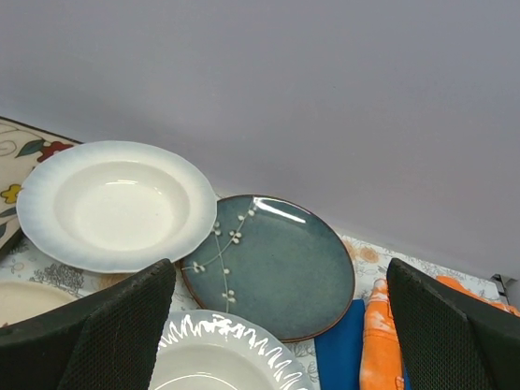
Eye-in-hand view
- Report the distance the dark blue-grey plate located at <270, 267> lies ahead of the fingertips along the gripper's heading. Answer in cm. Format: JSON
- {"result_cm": 16.4}
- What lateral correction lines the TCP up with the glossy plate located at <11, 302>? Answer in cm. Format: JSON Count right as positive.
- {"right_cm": -24.9}
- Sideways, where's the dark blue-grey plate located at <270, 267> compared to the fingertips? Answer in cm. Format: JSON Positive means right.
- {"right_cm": -1.4}
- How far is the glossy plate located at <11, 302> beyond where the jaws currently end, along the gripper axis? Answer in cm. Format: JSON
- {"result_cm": 7.5}
